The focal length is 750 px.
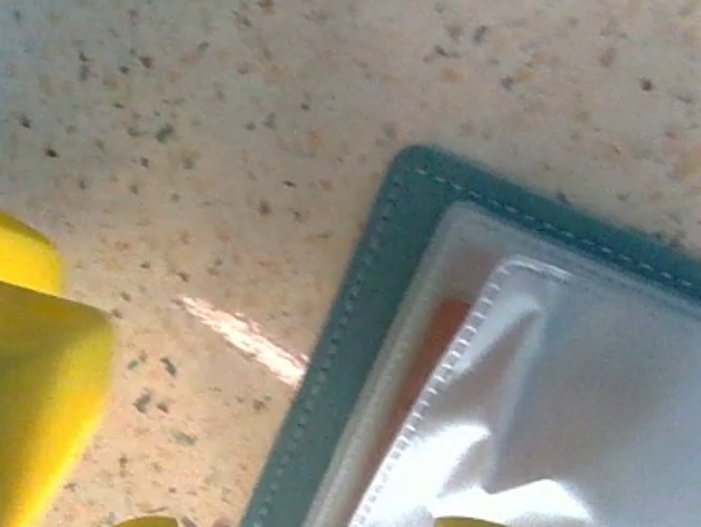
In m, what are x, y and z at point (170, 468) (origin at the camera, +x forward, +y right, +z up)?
(0.150, -0.037, -0.042)

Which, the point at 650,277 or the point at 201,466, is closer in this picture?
the point at 650,277

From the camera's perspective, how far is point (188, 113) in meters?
0.134

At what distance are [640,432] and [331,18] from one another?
3.30 inches

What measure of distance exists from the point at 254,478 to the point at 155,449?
22mm

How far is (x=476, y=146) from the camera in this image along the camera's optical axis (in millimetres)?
122

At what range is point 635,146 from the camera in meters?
0.116

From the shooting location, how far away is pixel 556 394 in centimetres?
12.5

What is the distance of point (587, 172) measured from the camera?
11.8cm

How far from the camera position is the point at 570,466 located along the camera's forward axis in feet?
0.410

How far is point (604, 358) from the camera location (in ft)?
0.401

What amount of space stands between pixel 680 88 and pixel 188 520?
120 mm

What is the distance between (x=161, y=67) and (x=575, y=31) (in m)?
0.071

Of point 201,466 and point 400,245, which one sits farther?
point 201,466

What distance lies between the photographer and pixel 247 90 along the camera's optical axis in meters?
0.130

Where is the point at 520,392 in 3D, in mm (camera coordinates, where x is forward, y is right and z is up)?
(126, 28, -21)

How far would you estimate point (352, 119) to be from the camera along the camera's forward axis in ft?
0.415

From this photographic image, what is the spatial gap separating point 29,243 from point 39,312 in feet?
0.095

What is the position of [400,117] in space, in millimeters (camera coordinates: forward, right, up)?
(124, 8, 24)
